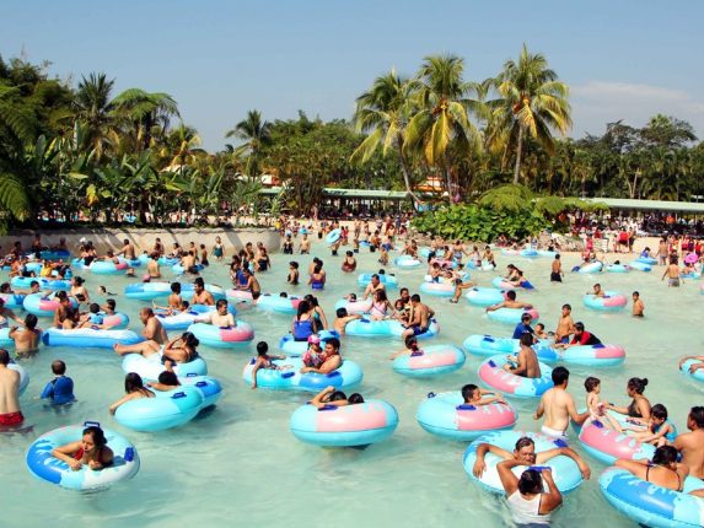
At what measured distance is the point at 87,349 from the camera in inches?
468

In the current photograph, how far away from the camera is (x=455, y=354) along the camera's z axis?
10.9 meters

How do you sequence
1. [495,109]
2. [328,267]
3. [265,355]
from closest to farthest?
[265,355], [328,267], [495,109]

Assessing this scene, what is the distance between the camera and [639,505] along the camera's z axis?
6.35 meters

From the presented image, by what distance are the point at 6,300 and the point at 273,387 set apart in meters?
6.97

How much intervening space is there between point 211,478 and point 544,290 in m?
14.6

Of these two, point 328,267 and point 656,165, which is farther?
point 656,165

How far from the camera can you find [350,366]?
10.3 metres

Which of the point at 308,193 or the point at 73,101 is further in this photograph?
the point at 308,193

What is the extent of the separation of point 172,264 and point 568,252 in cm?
1659

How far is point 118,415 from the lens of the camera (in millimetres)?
8381

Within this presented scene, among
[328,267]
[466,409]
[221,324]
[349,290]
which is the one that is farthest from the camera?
[328,267]

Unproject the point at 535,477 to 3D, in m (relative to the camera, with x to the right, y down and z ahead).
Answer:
(1.62, 1.89, 6.27)

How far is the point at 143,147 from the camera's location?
39.5m

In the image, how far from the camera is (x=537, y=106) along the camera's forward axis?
1334 inches

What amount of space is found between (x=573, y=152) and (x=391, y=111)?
24.5 meters

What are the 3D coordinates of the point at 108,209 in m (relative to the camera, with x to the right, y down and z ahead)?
(-8.47, -1.91, 25.45)

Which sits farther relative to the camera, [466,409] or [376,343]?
[376,343]

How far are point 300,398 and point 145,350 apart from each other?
2374 millimetres

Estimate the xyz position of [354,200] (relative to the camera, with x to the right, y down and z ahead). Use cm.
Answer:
(20, -474, 5372)

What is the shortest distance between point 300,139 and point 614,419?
2018 inches

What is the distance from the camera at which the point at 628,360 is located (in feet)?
42.3

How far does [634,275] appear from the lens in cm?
2392
